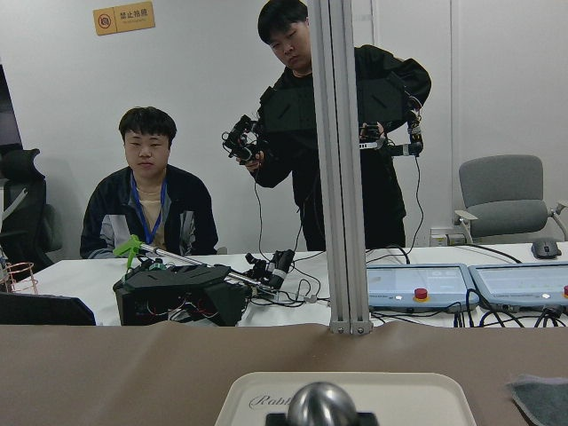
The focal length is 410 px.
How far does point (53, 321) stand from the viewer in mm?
882

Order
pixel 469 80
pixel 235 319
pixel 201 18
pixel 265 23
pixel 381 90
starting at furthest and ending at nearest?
pixel 201 18, pixel 469 80, pixel 265 23, pixel 381 90, pixel 235 319

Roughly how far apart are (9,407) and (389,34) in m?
2.465

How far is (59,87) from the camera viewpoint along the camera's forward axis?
2.782 metres

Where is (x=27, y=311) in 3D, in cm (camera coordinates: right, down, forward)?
(-56.9, 21.9, 90.2)

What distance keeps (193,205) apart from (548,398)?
1372mm

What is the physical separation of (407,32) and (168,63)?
4.931ft

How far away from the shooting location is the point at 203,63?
2642 mm

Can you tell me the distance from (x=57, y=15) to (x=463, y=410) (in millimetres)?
3162

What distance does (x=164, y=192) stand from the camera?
1.590 m

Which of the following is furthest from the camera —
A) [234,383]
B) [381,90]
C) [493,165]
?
[493,165]

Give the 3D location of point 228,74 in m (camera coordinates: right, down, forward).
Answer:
(-0.363, -0.880, 2.641)

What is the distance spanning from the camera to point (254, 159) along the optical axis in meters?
1.490

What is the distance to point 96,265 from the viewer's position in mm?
1529

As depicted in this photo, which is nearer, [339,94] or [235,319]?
[339,94]

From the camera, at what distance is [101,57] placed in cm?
270.5

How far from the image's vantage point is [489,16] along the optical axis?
2.322 metres

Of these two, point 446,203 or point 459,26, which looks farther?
point 446,203

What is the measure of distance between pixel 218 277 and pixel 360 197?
1.492 feet

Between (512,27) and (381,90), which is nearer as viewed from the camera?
(381,90)

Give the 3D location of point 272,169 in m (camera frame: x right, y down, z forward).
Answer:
(-0.047, -0.165, 1.592)

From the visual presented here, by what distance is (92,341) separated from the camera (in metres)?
0.766

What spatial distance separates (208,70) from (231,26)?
30.8 centimetres
